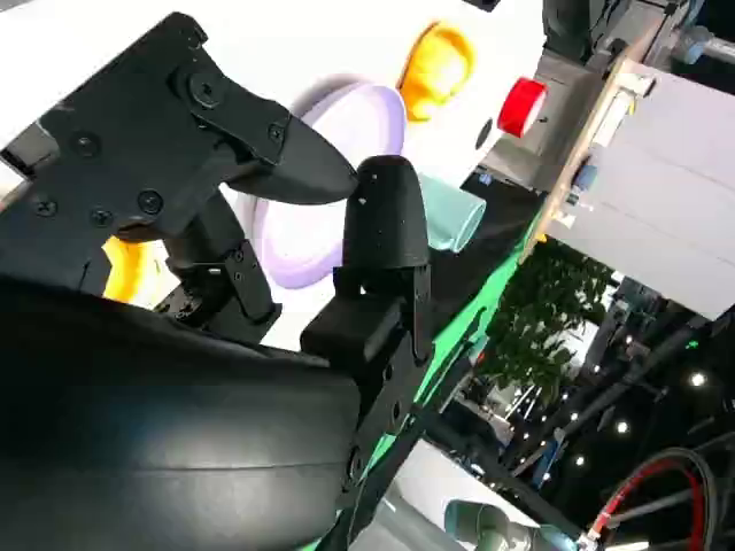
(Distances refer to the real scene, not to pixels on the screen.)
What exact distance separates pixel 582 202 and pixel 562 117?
1.583 ft

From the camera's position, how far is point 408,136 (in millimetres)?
505

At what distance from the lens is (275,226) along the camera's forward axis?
37.4 centimetres

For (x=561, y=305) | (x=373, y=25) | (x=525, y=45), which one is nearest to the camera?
(x=373, y=25)

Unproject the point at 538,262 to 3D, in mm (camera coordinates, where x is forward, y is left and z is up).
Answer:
(3783, -1432, 151)

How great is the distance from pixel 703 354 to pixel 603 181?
122.54 inches

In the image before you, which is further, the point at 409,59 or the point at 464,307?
the point at 464,307

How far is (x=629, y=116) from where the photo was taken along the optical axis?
2.187 meters

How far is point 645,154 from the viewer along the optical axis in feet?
7.325

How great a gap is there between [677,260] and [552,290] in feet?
4.807

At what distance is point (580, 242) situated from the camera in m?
2.648

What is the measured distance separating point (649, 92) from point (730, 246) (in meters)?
0.894

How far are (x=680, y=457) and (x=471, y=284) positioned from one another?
4492mm

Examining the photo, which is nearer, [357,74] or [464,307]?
[357,74]

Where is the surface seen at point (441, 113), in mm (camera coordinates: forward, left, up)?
(558, -92, 208)

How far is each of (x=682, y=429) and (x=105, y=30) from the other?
5.695 meters

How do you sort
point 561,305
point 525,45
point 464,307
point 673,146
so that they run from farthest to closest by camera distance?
point 561,305 → point 673,146 → point 464,307 → point 525,45

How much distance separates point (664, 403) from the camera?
14.887ft

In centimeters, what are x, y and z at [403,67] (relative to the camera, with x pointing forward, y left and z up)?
(42.2, -3.4, 20.1)

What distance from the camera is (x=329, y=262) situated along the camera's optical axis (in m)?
0.462

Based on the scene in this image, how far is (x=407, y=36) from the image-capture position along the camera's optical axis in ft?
1.302

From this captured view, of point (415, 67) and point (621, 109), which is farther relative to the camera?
point (621, 109)

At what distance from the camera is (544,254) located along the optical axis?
375.5cm
